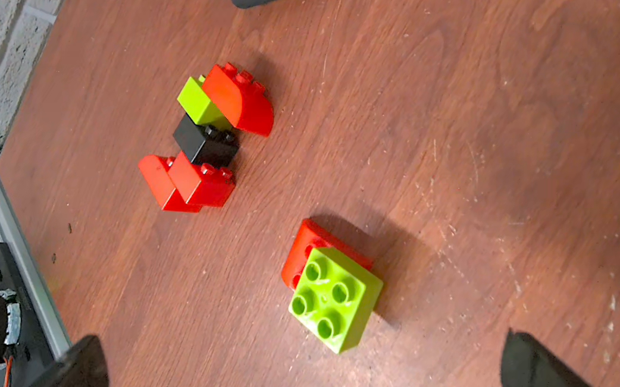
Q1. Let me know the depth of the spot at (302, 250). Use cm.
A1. roughly 22.4 cm

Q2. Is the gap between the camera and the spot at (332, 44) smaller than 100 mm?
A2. no

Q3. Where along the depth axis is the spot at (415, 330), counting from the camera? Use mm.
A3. roughly 205 mm

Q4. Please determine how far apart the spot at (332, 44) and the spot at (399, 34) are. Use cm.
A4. roughly 4.4 cm

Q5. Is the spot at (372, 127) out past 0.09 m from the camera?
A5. yes

